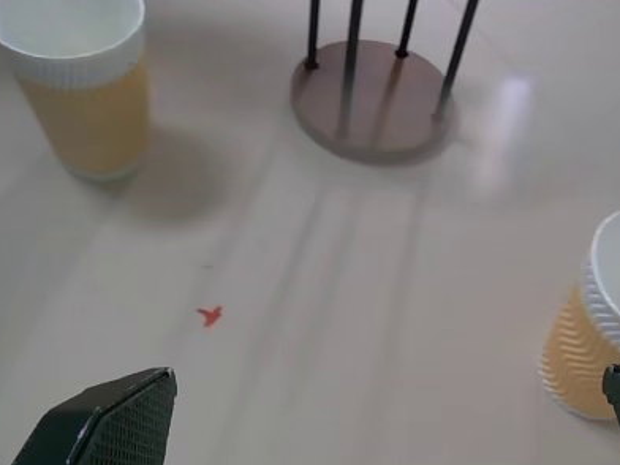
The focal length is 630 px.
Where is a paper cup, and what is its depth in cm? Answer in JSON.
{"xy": [67, 21], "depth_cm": 32.9}
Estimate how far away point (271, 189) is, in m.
0.355
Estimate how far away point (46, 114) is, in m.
0.311
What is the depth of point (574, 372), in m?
0.285
